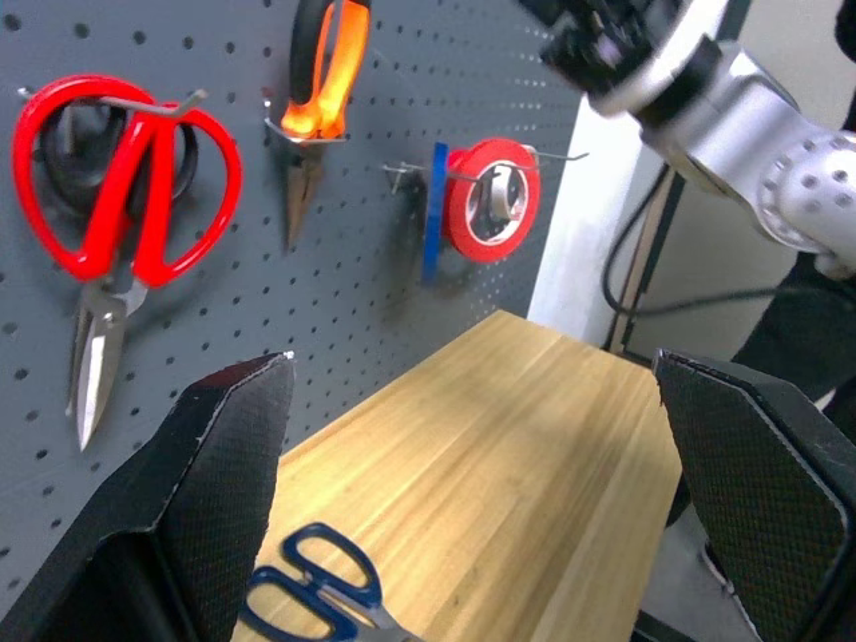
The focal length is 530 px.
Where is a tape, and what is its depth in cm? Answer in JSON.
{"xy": [515, 210], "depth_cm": 49.9}
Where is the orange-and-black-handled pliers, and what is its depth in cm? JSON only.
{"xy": [318, 96], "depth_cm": 28.8}
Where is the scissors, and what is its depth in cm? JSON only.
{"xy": [323, 591], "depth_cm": 33.1}
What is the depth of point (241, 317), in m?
0.333
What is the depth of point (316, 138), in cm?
29.9
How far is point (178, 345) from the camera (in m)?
0.300
